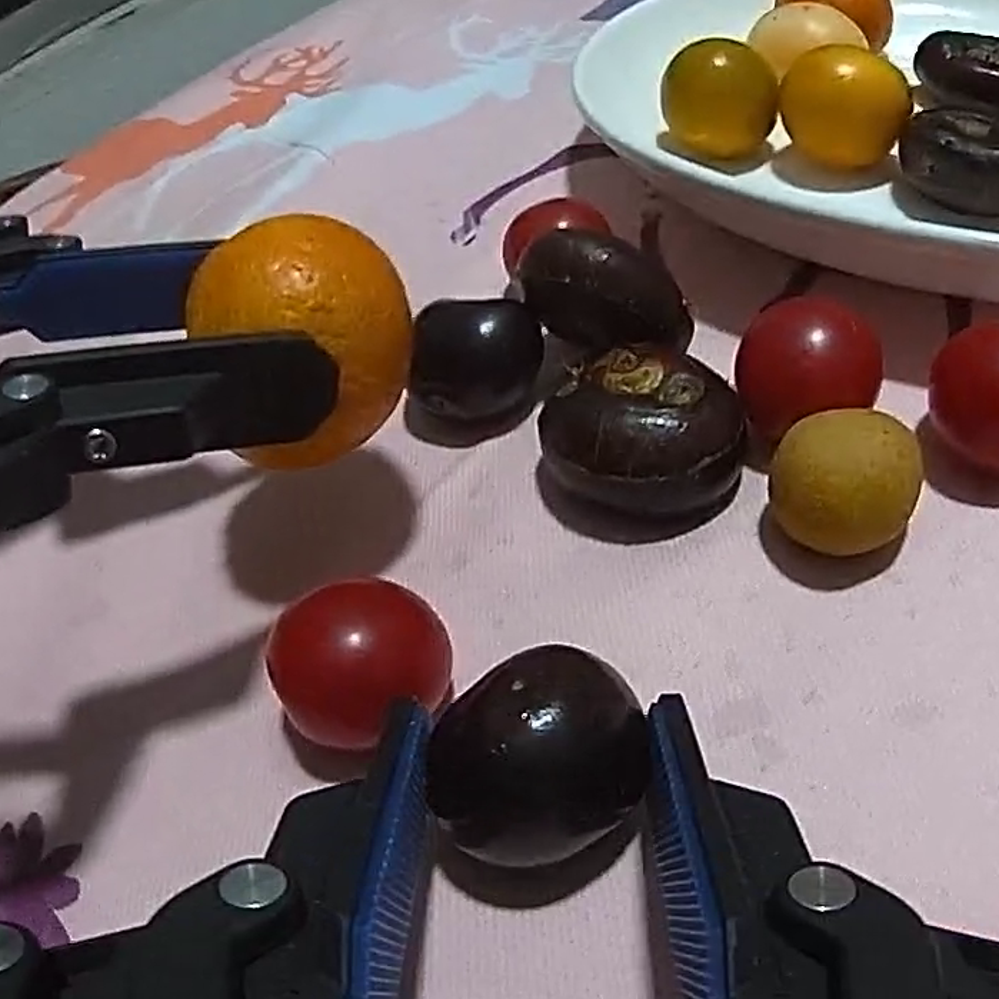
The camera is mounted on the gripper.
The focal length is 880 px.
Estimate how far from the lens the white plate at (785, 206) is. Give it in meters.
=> Roughly 0.178 meters.
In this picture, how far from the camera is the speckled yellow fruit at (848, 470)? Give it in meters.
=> Maybe 0.143 meters.
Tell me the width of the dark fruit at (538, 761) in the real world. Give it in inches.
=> Looks like 1.3 inches.
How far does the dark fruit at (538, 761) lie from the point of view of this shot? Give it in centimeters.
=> Roughly 10.9 centimeters.
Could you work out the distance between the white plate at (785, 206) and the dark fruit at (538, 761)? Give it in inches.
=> I get 5.1 inches.
